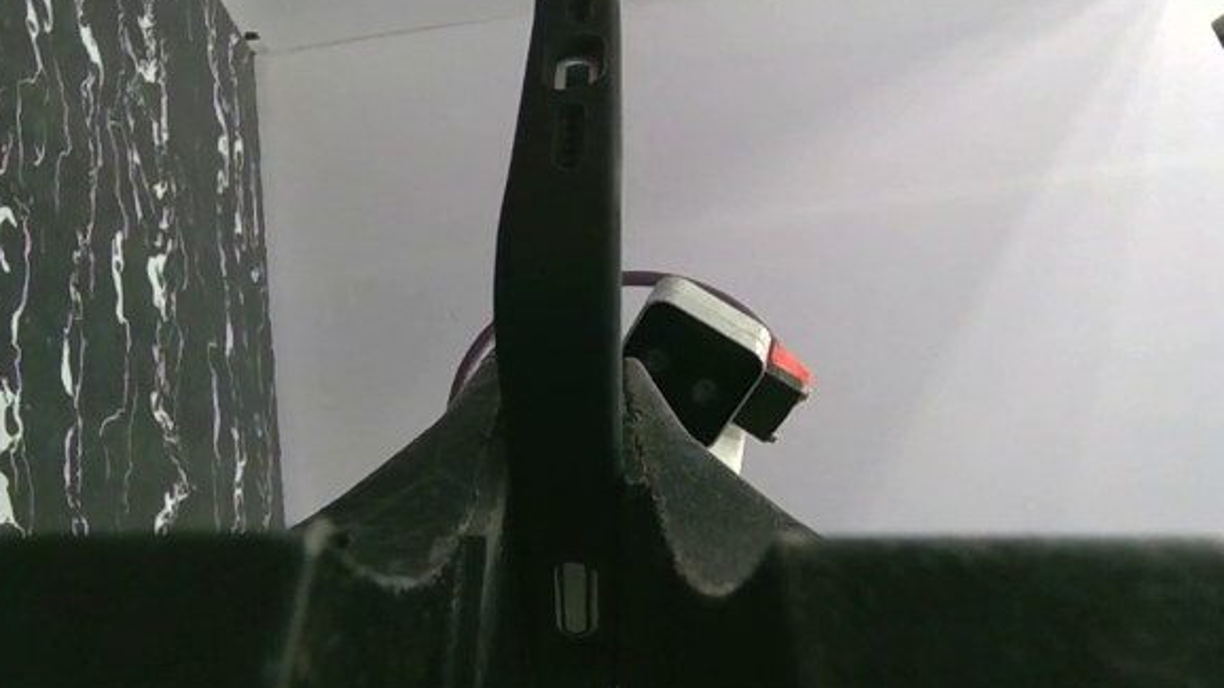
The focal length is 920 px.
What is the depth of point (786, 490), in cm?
79.1
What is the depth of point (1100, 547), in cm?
3.4
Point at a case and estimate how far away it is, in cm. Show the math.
Pixel: (560, 280)
Edge pixels: (500, 372), (621, 372)
Size in pixels = 621 - 500 = 121 px
Physical size ~ 1.3 cm
Depth = focal length * physical size / size in pixels = 920 * 1.3 / 121 = 9.9 cm
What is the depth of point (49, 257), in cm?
42.4
